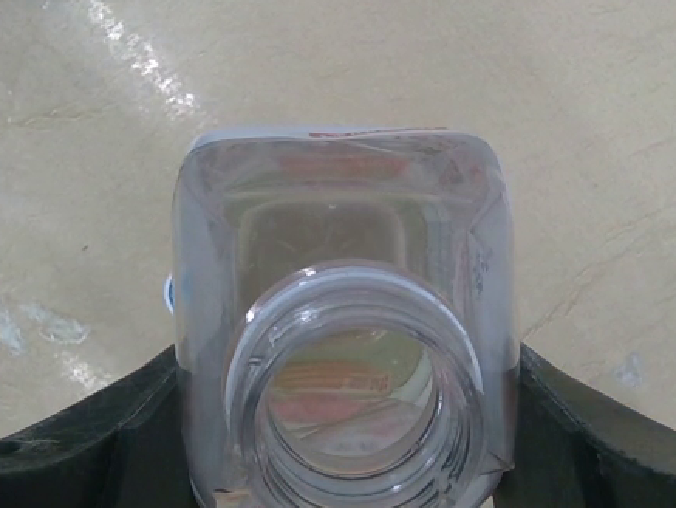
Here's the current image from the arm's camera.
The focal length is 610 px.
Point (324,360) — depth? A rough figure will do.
0.10 m
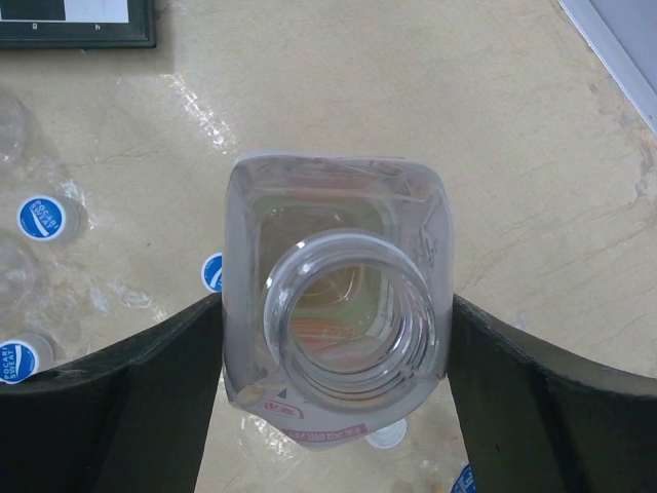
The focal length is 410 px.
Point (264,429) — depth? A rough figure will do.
0.28 m
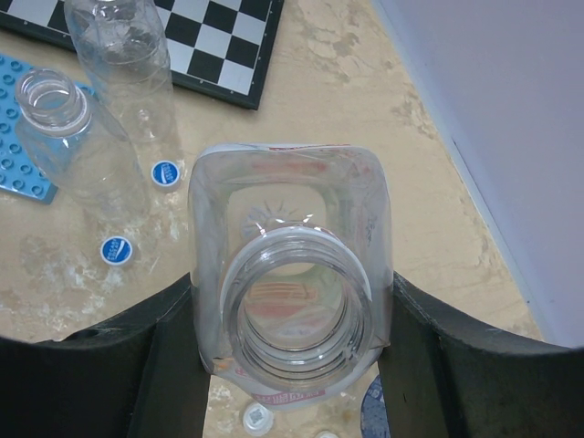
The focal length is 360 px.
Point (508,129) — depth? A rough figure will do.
0.46 m
